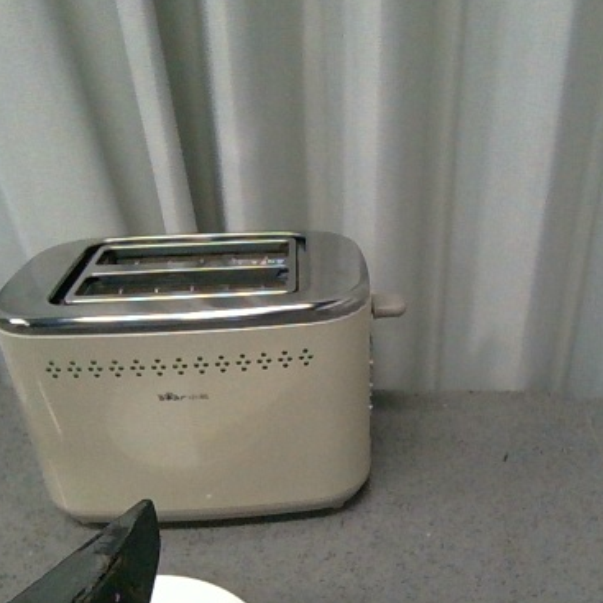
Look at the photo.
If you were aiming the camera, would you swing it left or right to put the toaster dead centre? left
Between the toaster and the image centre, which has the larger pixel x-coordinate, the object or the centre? the centre
